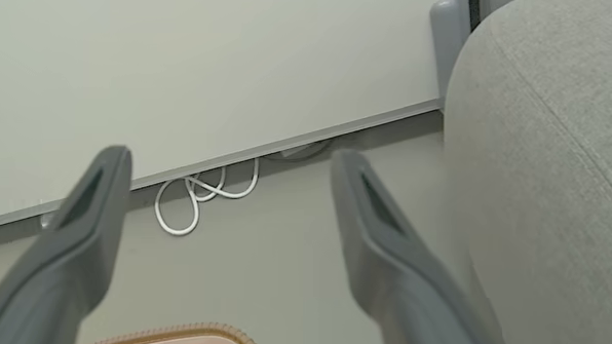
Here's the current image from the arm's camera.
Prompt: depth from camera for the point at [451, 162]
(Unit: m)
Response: 0.533 m

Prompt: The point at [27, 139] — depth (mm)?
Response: 761 mm

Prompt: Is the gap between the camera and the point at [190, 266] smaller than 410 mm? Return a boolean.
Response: False

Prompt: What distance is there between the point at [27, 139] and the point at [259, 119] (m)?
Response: 0.381 m

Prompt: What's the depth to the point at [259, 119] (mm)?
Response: 800 mm

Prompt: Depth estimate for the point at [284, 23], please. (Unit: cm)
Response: 70.4 cm

